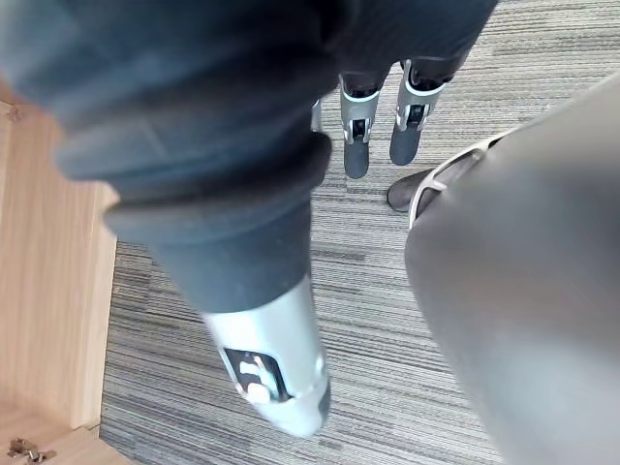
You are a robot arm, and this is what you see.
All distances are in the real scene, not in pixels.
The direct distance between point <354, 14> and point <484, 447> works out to 699 mm.
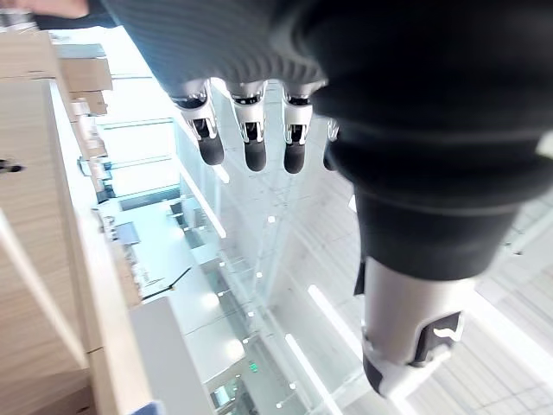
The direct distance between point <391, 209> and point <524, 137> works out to 22 mm.
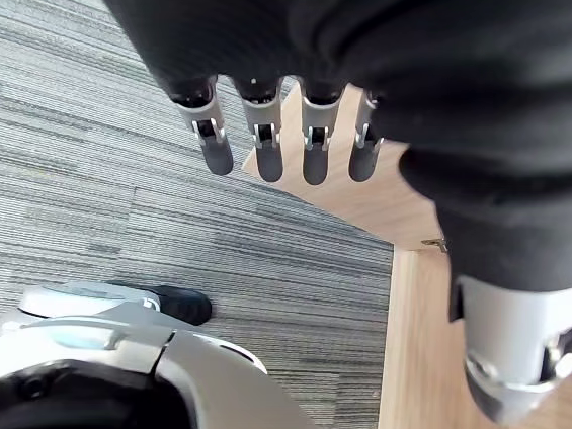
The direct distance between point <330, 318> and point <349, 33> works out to 692 mm.
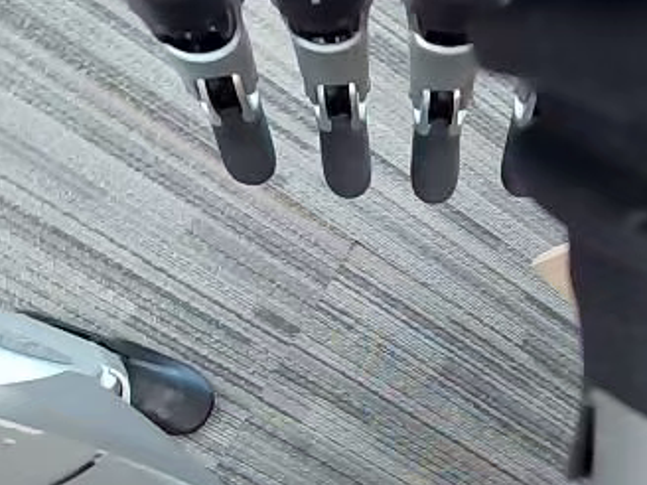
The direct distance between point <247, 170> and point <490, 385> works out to 541 mm.
